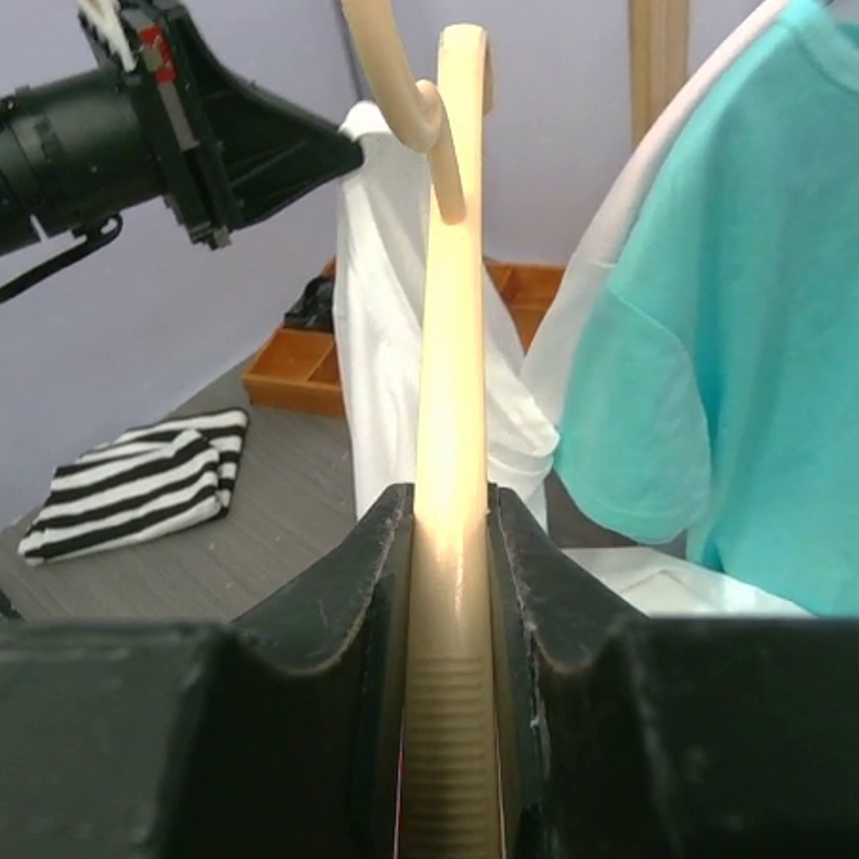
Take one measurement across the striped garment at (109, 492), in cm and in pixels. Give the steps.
Physical size ≈ 22.2 cm
Edge pixels: (38, 510), (240, 460)
Apparent size = √((240 − 38)² + (510 − 460)²) = 208 px
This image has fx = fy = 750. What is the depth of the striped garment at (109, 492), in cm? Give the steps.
Depth = focal length × physical size ÷ apparent size = 750 × 22.2 ÷ 208 = 80.0 cm
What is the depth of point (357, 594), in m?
0.09
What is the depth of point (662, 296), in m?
0.34
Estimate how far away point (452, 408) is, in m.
0.13
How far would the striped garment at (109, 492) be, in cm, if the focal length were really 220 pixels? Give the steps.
Depth = focal length × physical size ÷ apparent size = 220 × 22.2 ÷ 208 = 23.5 cm
